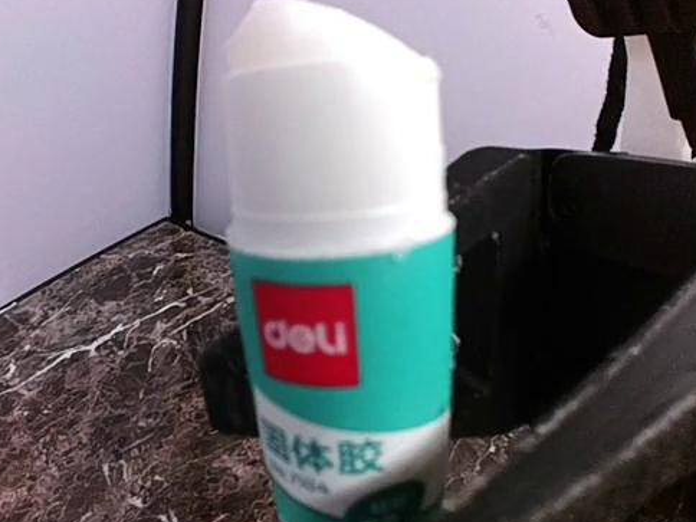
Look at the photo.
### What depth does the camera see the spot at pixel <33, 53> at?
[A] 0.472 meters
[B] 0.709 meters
[A] 0.472 meters

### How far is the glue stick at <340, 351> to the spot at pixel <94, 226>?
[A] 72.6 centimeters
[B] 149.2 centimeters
[A] 72.6 centimeters

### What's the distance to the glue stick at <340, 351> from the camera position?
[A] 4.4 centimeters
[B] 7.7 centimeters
[A] 4.4 centimeters

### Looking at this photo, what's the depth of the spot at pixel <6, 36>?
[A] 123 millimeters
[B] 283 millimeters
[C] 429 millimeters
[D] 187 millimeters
[C] 429 millimeters

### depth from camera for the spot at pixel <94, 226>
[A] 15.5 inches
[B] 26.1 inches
[B] 26.1 inches

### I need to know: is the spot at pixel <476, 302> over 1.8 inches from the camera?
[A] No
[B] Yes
[B] Yes

